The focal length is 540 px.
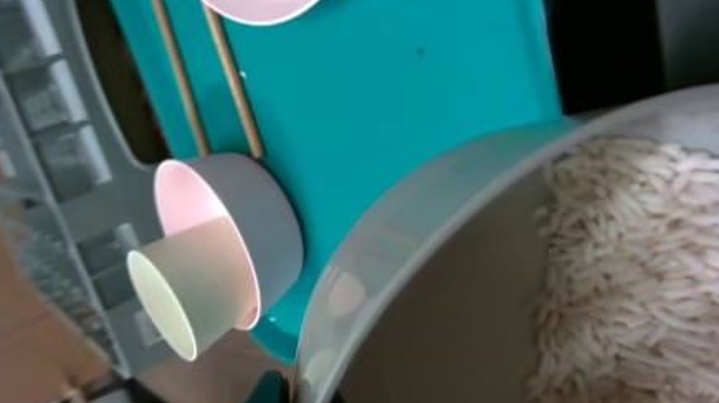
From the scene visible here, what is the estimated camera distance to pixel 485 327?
0.130 m

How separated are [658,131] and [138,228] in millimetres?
397

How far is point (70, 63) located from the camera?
0.383 m

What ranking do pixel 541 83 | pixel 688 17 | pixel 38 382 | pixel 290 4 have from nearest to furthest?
pixel 688 17, pixel 541 83, pixel 290 4, pixel 38 382

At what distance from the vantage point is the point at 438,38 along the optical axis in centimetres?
20.9

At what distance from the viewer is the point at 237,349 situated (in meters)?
0.503

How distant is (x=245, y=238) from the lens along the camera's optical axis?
0.287 metres

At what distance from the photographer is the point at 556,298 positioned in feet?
0.436

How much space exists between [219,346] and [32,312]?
0.526 meters

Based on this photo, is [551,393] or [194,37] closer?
[551,393]

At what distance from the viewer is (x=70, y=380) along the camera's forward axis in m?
0.896

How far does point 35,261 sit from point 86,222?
460mm

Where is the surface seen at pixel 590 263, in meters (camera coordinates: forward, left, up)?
(0.129, -0.052, -0.014)

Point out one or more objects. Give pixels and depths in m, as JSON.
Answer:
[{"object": "rice grains", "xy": [661, 289], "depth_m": 0.129}]

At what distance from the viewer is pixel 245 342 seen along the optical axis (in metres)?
0.483

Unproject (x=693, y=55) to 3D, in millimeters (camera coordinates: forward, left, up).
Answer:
(156, -89, 40)

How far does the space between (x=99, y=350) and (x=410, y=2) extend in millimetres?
463

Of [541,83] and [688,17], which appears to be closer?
[688,17]
